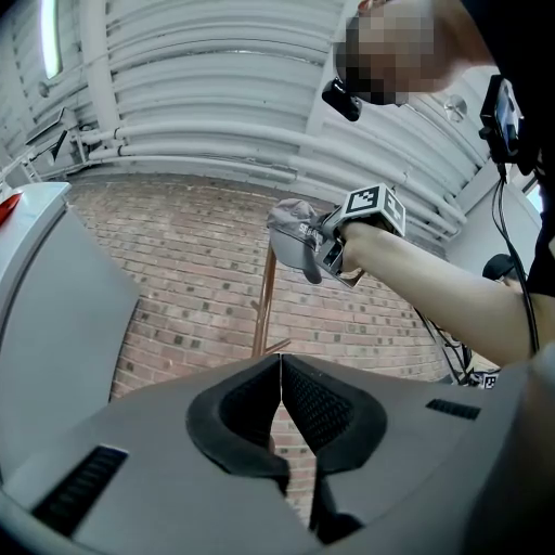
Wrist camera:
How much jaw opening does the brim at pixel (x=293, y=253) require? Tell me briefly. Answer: About 6.1 centimeters, judging by the image.
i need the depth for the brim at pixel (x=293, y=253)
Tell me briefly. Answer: 34.7 centimeters, roughly.
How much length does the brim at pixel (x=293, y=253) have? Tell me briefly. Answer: It measures roughly 13.0 centimeters.
